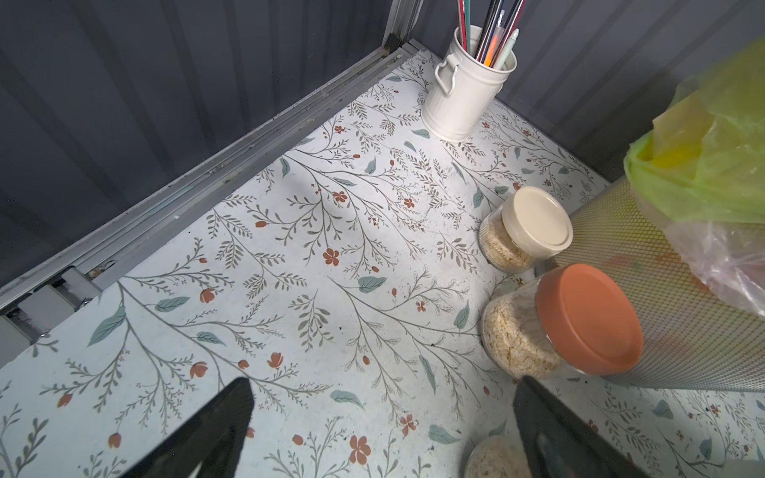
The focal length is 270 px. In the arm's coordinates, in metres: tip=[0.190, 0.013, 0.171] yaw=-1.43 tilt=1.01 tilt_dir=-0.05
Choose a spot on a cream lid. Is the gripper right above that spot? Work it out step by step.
Cream lid: at (535, 218)
Going straight down, the gripper lands at: (328, 396)
Offset right in the picture ≈ 0.205 m
Offset up in the picture ≈ 0.163 m
Picture right, in the arm's axes = (cos(yaw), sin(yaw)) = (cos(-1.43), sin(-1.43)) = (0.140, -0.990)
Picture up, in the arm's axes = (-sin(yaw), cos(yaw)) = (0.990, 0.140)
Move = offset right * picture right + offset up * picture up = 0.205 * (0.140, -0.990) + 0.163 * (0.990, 0.140) = (0.190, -0.180) m
New position = tip + move = (0.190, 0.013) + (0.190, -0.180) = (0.380, -0.167) m
Length of the move = sqrt(0.190^2 + (-0.180)^2) = 0.262 m
Lined up (within 0.02 m)? 0.262 >= 0.02, so no
